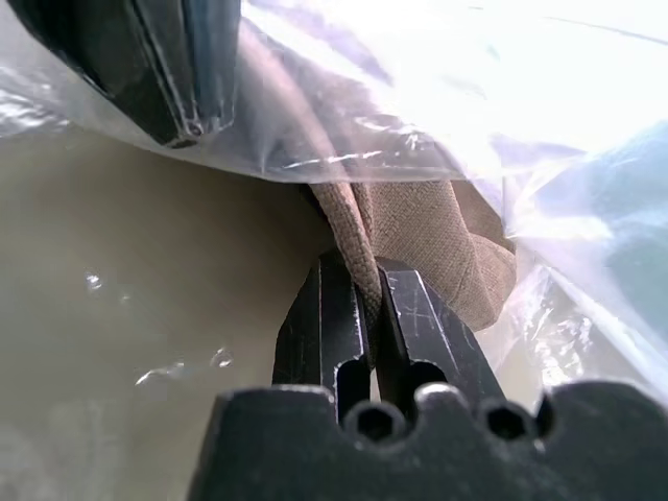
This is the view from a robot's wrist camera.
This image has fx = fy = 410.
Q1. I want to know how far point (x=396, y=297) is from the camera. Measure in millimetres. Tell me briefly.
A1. In this image, the depth of point (x=396, y=297) is roughly 74 millimetres.

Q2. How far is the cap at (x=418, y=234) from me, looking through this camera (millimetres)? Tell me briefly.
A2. The cap at (x=418, y=234) is at a depth of 108 millimetres.

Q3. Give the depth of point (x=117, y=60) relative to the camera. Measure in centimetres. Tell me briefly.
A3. Point (x=117, y=60) has a depth from the camera of 6.5 centimetres.

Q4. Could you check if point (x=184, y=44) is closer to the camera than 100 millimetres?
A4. Yes

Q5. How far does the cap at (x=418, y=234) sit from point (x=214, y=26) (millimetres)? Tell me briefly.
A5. The distance from point (x=214, y=26) to the cap at (x=418, y=234) is 67 millimetres.

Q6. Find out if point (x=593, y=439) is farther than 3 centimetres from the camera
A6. Yes

